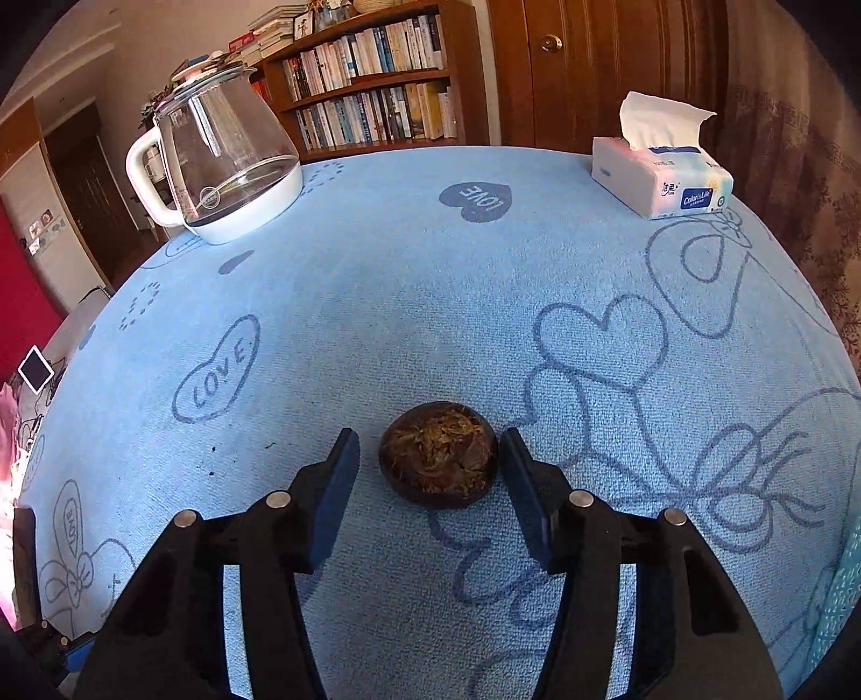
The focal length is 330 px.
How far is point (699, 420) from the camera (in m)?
0.111
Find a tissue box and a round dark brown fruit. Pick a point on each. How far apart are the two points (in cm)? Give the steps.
Tissue box: pixel (665, 181), depth ~ 18.3 cm
Round dark brown fruit: pixel (437, 453), depth ~ 10.7 cm
Gap across the image ~ 24.9 cm
Depth gap = 18.3 - 10.7 = 7.6 cm
Total distance = sqrt(gap across the image**2 + depth gap**2) = sqrt(24.9**2 + 7.6**2) = 26.0 cm
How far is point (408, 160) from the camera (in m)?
0.334
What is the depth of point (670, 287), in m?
0.161
